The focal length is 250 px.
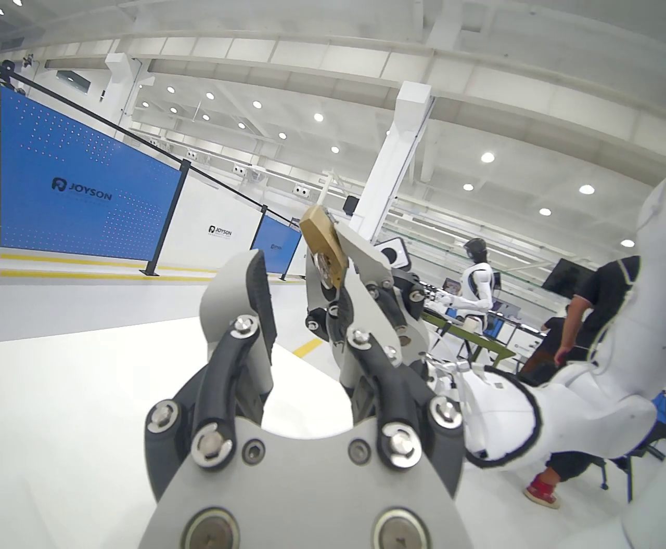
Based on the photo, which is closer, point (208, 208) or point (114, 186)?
point (114, 186)

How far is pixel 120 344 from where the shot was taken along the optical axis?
1.432 ft

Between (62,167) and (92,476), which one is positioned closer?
(92,476)

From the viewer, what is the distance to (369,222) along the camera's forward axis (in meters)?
4.370

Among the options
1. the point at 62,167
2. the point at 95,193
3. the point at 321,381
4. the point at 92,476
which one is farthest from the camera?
the point at 95,193

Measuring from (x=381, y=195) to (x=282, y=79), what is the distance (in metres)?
3.900

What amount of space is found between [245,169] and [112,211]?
20.378 ft

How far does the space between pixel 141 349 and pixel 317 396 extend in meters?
0.367

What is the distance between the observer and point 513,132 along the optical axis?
431.7cm

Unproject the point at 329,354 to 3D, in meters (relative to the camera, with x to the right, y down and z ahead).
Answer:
(0.138, 0.762, 2.473)

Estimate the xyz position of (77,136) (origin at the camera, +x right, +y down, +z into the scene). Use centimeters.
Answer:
(-154.0, -91.4, 148.4)

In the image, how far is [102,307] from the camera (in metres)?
1.526

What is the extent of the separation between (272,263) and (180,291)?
2.141 metres

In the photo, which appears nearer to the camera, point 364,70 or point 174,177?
point 174,177

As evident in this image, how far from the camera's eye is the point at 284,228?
421.6cm

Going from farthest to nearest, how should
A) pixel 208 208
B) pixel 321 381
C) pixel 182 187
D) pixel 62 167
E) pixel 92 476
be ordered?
pixel 208 208 > pixel 182 187 > pixel 62 167 > pixel 321 381 > pixel 92 476

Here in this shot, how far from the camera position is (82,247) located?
1.791m

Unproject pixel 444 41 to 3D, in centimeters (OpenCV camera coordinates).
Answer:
(205.8, -374.8, 366.5)

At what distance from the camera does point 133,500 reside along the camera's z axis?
0.227 m

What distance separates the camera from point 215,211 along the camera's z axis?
279.5 cm

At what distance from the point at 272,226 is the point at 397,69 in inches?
139.51

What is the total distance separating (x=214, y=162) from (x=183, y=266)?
6.161 m

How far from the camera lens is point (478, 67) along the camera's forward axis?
3.668 meters
